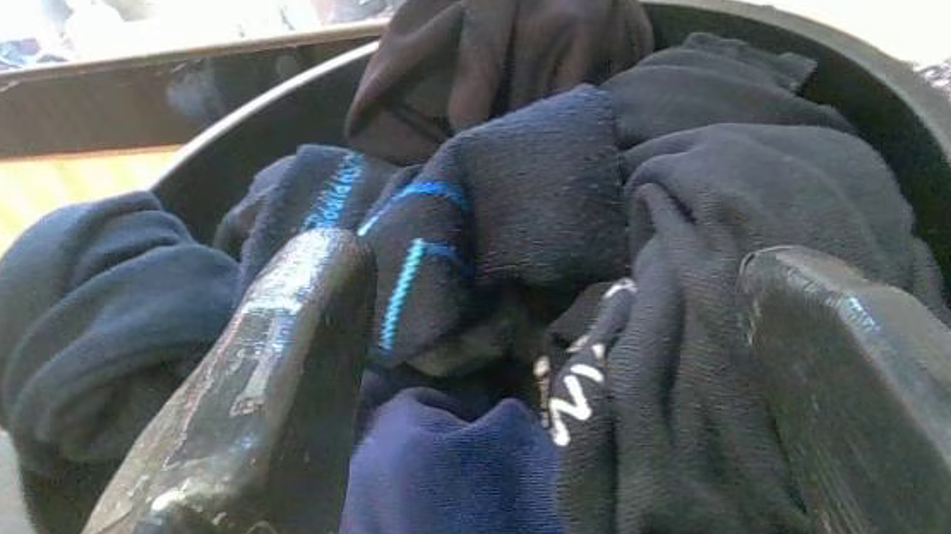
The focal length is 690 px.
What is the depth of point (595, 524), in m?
0.110
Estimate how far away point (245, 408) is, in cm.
6.1
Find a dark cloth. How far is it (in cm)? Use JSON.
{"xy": [105, 303], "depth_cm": 17.3}
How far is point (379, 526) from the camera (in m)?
0.119
